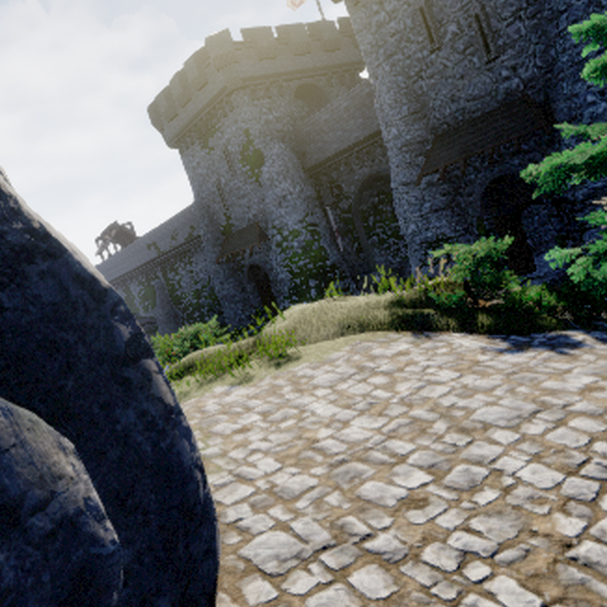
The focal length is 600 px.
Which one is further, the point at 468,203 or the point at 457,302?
the point at 468,203

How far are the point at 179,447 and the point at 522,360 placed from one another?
5.96 m

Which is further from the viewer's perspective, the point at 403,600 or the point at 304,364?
the point at 304,364

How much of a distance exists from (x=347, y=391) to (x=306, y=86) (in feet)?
109

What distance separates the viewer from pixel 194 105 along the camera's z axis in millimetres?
37393

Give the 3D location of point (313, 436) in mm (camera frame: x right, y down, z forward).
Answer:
(107, 1447, 6598)

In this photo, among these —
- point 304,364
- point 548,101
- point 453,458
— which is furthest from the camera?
point 548,101

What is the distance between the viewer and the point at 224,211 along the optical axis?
3985 centimetres

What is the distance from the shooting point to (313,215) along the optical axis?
34888mm

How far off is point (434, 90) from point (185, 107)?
2013 cm

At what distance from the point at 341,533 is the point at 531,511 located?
1452 millimetres

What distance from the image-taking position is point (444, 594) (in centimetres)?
393

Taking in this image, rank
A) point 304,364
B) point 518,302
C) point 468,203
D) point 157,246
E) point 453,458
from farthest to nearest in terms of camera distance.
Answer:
point 157,246 → point 468,203 → point 518,302 → point 304,364 → point 453,458

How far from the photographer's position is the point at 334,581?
4180 mm

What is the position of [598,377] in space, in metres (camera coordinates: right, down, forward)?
(3.36, 0.82, 6.88)

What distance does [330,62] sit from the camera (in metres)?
37.5

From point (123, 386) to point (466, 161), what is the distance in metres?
21.9

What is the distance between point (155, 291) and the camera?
63143mm

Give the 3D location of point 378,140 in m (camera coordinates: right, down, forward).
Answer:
(3.90, -8.54, 30.78)

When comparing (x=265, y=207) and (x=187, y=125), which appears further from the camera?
(x=187, y=125)

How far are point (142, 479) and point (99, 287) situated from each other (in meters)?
0.89

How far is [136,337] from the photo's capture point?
297cm

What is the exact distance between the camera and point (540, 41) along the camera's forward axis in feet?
64.7
